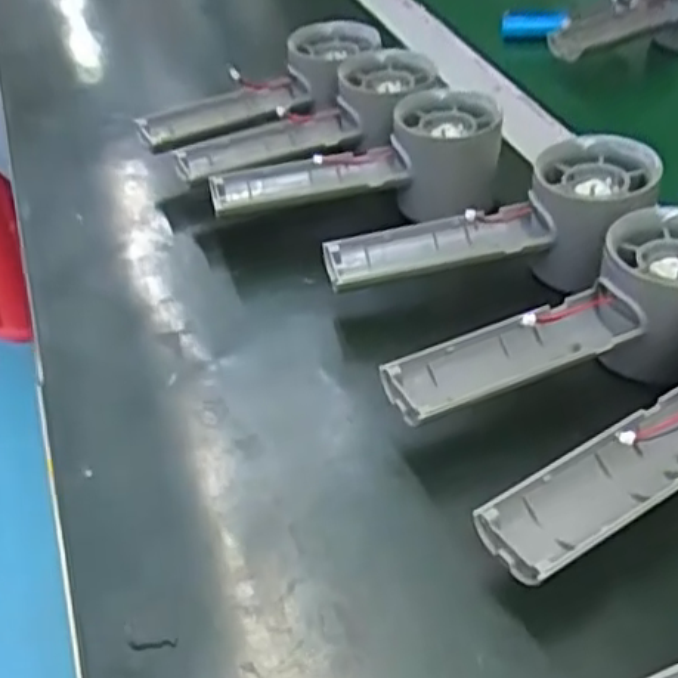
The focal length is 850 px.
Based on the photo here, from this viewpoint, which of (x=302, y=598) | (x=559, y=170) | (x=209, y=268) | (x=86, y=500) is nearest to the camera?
(x=302, y=598)

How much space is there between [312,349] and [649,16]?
391 mm

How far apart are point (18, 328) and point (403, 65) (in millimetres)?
1173

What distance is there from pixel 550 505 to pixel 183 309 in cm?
21.5

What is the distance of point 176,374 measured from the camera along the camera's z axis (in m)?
0.400

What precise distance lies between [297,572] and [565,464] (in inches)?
4.19

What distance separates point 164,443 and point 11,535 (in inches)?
40.41

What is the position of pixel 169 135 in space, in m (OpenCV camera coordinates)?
(-0.101, -0.119, 0.518)

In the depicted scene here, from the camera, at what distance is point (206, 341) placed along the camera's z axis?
0.416m

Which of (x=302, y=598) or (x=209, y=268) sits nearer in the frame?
(x=302, y=598)

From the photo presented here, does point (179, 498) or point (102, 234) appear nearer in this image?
point (179, 498)

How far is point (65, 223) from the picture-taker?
494mm

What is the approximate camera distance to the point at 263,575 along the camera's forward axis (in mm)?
305

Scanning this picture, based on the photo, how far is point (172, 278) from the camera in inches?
17.67

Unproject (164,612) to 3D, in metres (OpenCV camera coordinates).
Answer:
(-0.062, 0.097, 0.292)

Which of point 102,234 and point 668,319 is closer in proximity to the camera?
point 668,319

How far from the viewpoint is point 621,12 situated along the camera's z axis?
0.636 m

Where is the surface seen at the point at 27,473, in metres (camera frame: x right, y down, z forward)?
(-0.500, 0.215, 1.335)

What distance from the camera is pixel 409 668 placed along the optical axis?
0.271m

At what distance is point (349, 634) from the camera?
0.935 feet

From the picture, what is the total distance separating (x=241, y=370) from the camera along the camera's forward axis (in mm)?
401

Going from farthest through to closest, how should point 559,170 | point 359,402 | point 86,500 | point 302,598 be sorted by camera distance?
point 559,170, point 359,402, point 86,500, point 302,598
